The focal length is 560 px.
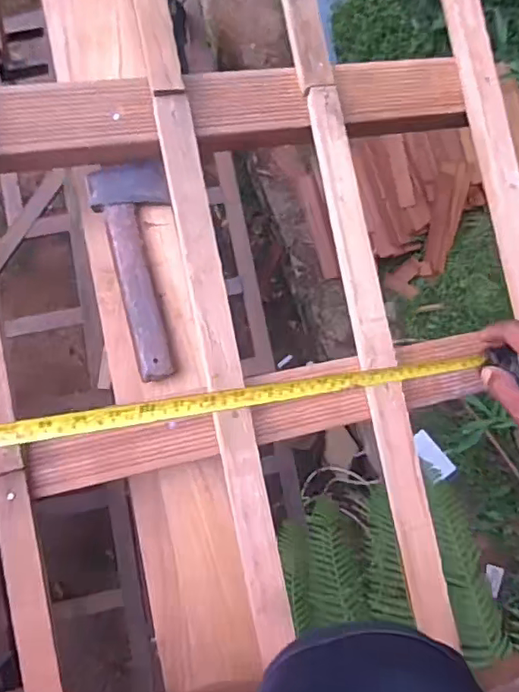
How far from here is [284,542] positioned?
1.153 metres

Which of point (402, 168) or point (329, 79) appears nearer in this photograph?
point (329, 79)

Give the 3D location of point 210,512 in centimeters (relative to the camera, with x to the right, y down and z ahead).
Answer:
(-5.2, 17.6, 58.7)

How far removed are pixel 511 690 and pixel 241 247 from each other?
2293 millimetres

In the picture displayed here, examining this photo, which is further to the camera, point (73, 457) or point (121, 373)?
point (121, 373)

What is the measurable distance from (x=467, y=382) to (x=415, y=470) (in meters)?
0.123

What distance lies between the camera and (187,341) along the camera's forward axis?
0.604 m

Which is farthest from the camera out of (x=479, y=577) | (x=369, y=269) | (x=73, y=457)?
(x=479, y=577)

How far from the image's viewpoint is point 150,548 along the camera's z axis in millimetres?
610

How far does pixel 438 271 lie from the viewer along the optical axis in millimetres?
2745

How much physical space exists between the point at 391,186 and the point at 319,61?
7.149ft

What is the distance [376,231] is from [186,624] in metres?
2.408

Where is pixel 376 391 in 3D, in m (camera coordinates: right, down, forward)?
(0.121, 0.047, 0.574)

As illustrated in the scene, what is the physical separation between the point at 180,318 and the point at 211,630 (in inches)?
12.92

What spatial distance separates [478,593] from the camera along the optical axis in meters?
1.062

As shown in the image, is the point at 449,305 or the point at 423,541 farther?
the point at 449,305

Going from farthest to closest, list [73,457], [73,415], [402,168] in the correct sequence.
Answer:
[402,168]
[73,457]
[73,415]

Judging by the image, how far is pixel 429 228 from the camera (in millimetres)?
2693

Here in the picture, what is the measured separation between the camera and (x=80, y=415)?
0.427m

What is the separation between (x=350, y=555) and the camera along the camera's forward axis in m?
1.101

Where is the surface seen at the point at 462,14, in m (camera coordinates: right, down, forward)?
(0.231, -0.376, 0.631)

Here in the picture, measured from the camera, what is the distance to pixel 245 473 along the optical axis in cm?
52.8

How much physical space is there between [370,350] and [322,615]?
0.706 meters
